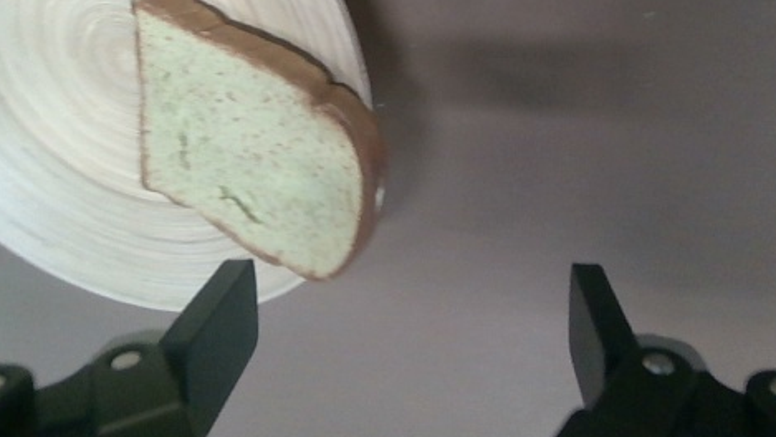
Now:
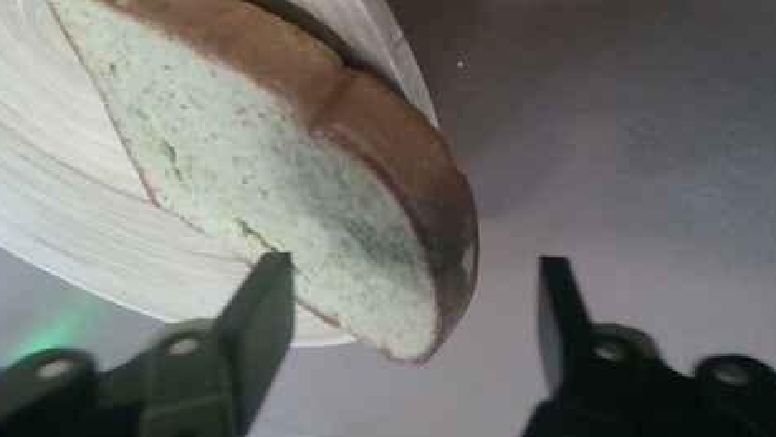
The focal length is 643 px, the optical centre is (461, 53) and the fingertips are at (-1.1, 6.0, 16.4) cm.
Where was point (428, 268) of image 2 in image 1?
[361, 191]
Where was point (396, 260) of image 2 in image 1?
[340, 192]
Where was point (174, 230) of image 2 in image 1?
[138, 218]
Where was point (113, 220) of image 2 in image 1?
[85, 209]
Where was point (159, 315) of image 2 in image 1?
[101, 291]
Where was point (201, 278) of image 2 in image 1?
[149, 259]
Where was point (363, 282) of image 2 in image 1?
[311, 215]
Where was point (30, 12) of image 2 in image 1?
[94, 39]
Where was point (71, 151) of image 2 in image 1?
[70, 148]
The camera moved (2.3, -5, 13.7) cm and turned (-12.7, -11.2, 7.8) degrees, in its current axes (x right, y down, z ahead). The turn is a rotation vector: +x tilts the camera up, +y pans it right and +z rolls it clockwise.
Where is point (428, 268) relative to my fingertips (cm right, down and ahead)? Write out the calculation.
Same point in image 1: (361, 191)
Lens distortion: small
Without the rotation = (361, 191) rotated by (12.7, 11.2, -7.8) degrees = (498, 49)
Parallax in y = 49 − 268 = -219 px
Pixels from centre = 49 − 53 = -4 px
Depth = (focal length × move down − pixels from centre × move ahead) / parallax = (643 × (-5) − (-4) × 13.7) / (-219) = (-3215 − (-54.8)) / (-219) = -3160.2 / (-219) = 14.4 cm
Right of the camera = (x − centre x) × depth / focal length = (428 − 461) × 14.4 / 643 = -0.7 cm
Down from the camera = (y − centre y) × depth / focal length = (268 − 53) × 14.4 / 643 = 4.8 cm
From the fingertips = (right, down, depth) − fingertips = (-0.7, 4.8, 14.4) − (-1.1, 6.0, 16.4) = (0.4, -1.2, -2.0) cm
Between the fingers? maybe
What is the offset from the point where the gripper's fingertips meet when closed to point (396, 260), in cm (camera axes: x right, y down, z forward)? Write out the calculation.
Same point in image 1: (340, 192)
Lens distortion: small
Without the rotation = (340, 192) rotated by (12.7, 11.2, -7.8) degrees = (478, 52)
Parallax in y = 52 − 260 = -208 px
Pixels from centre = 52 − 53 = -1 px
Depth = (focal length × move down − pixels from centre × move ahead) / parallax = (643 × (-5) − (-1) × 13.7) / (-208) = (-3215 − (-13.7)) / (-208) = -3201.3 / (-208) = 15.4 cm
Right of the camera = (x − centre x) × depth / focal length = (396 − 461) × 15.4 / 643 = -1.6 cm
Down from the camera = (y − centre y) × depth / focal length = (260 − 53) × 15.4 / 643 = 5.0 cm
From the fingertips = (right, down, depth) − fingertips = (-1.6, 5.0, 15.4) − (-1.1, 6.0, 16.4) = (-0.5, -1.0, -1.0) cm
Between the fingers? maybe
